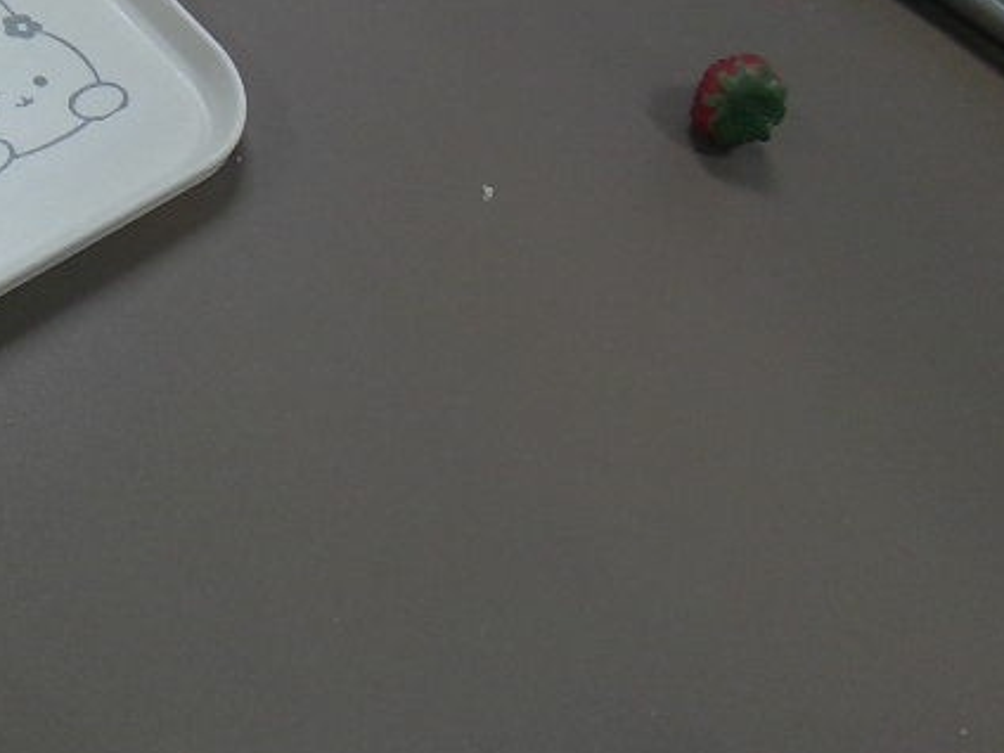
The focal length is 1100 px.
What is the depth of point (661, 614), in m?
0.313
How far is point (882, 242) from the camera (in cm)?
41.1
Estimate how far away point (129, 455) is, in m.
0.284
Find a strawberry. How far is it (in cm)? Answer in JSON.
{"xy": [737, 98], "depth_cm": 38.4}
